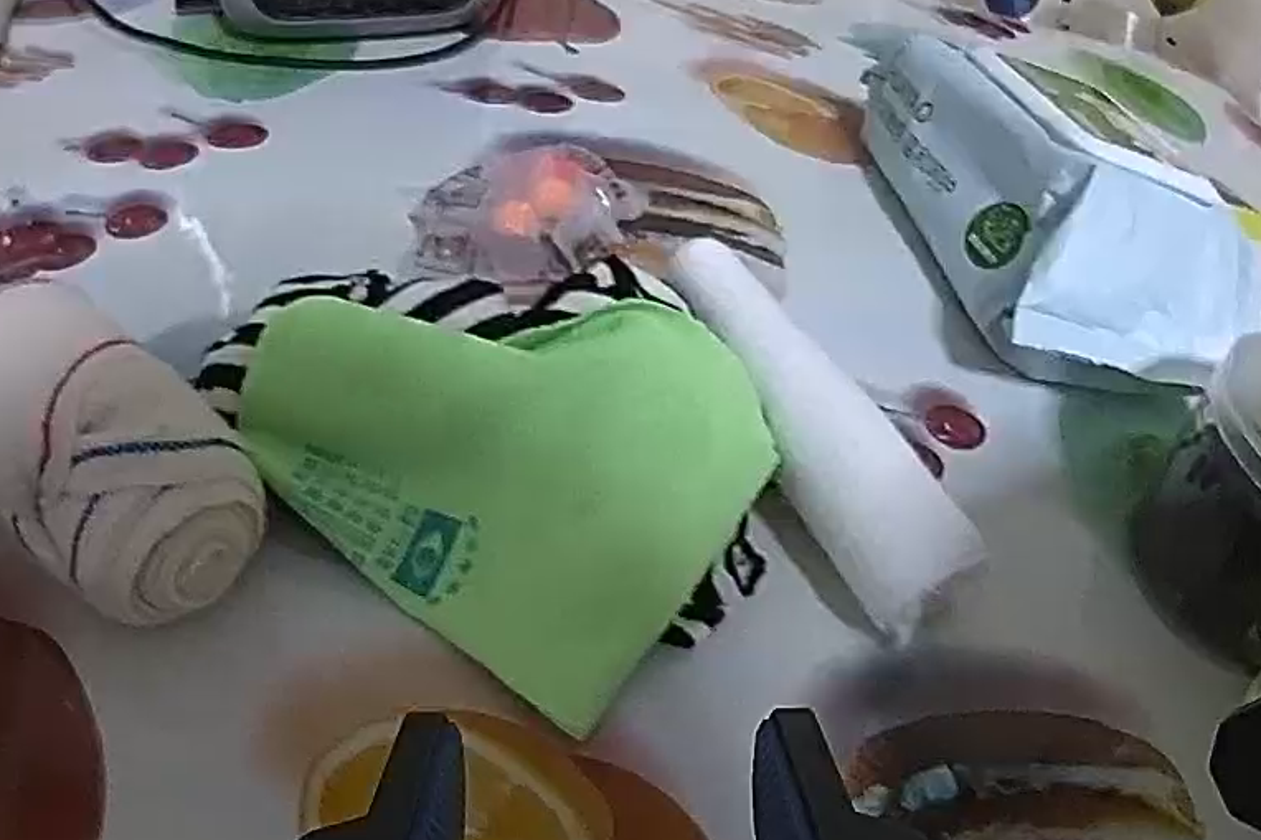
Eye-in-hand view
Answer right or left: where is the white rolled towel at (829, 439) relative to the rolled bandage in the photo? Format: JSON Answer: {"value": "right"}
The location of the white rolled towel at (829, 439): how do I move the green cloth at (515, 456) there, using the camera's left/right, up/down and forward/back? [centimeters] Count left and up and forward as positive. Format: JSON Answer: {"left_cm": -6.4, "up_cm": 0.4, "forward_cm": 0.5}
Is the green cloth at (515, 456) wider than 17 centimeters in width? Format: JSON Answer: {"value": false}
